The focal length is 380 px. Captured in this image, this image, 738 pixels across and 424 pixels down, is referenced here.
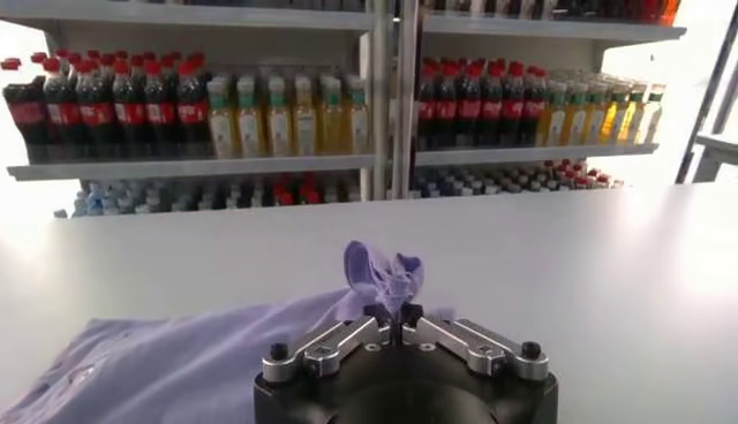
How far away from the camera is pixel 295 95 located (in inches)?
40.04

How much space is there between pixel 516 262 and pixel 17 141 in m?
1.199

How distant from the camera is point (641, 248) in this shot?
0.452 m

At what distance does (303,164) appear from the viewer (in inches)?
40.76

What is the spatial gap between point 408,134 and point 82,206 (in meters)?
0.964

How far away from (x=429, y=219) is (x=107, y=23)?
1208 millimetres

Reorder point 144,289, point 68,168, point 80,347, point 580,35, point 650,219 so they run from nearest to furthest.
1. point 80,347
2. point 144,289
3. point 650,219
4. point 68,168
5. point 580,35

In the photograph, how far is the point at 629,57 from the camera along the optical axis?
138.9 centimetres

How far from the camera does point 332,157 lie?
3.432 ft

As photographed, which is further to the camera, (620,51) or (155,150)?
(620,51)

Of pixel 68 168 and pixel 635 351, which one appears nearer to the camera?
pixel 635 351

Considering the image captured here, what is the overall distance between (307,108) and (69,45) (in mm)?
778

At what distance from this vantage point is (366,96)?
104.5 centimetres

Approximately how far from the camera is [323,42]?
4.151ft

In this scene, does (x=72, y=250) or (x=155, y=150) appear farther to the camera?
(x=155, y=150)

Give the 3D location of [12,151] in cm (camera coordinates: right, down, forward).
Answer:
(-88.7, -16.5, 93.7)

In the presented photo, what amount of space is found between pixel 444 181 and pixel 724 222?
82.5cm

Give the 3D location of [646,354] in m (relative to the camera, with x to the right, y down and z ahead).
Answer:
(0.218, 0.107, 0.296)

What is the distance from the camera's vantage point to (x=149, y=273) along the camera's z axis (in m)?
0.374

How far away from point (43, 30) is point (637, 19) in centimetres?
176.5

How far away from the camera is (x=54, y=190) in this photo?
46.54 inches

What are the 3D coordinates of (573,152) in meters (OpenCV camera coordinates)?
(0.652, -0.208, 1.206)

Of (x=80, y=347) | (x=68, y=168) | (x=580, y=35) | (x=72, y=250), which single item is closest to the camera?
(x=80, y=347)
